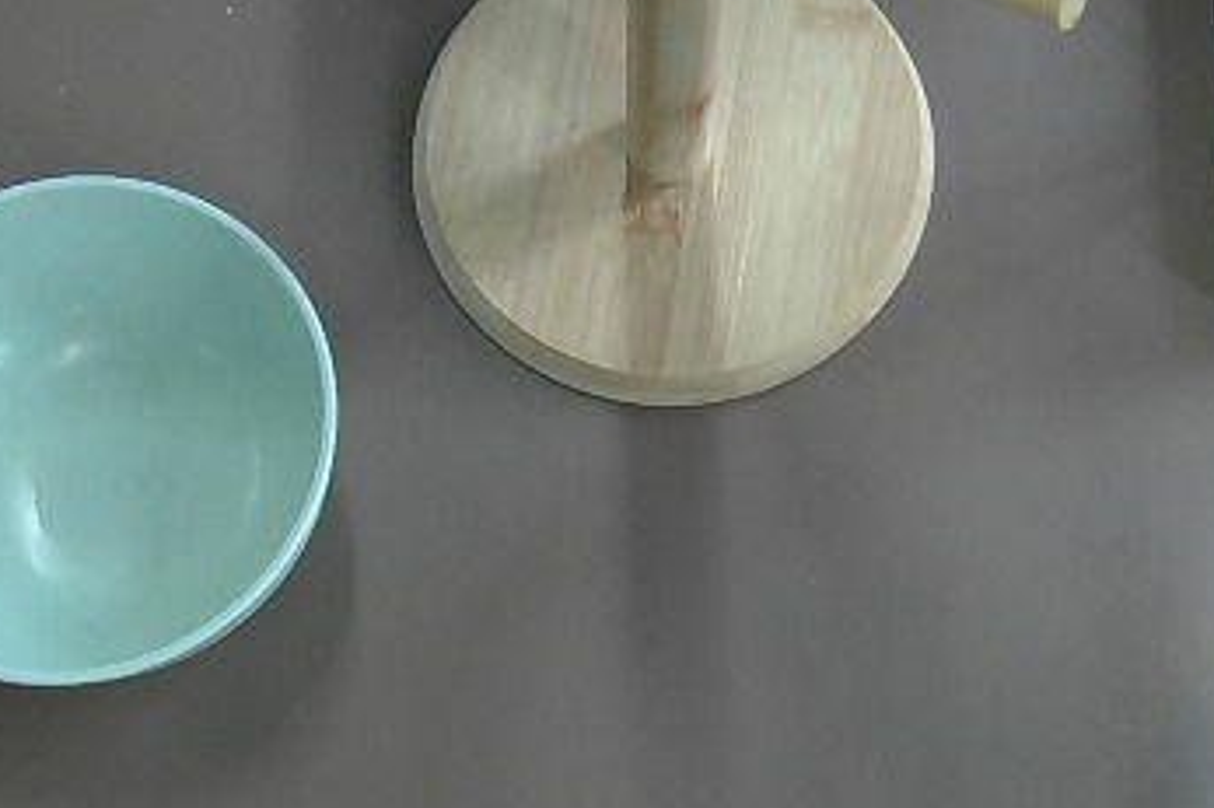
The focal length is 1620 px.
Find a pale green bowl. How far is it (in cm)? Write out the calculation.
Pixel: (71, 400)
Endpoints: (71, 180), (71, 683)
Apparent span = 683 - 180 = 503 px
Actual span ~ 13.2 cm
Distance = focal length * actual span / apparent span = 1620 * 13.2 / 503 = 42.5 cm
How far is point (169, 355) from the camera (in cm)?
45.0
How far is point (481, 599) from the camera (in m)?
0.452
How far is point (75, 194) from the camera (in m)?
0.422
